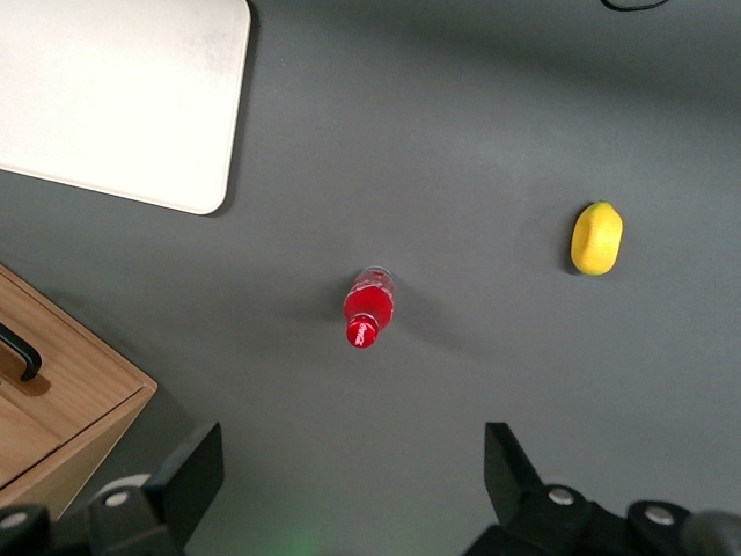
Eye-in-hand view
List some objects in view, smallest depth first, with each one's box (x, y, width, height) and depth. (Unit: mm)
- red bottle: [344, 266, 50, 83], 435 mm
- wooden drawer box: [0, 265, 156, 253], 471 mm
- yellow mango: [571, 200, 52, 76], 501 mm
- white tray: [0, 0, 250, 214], 550 mm

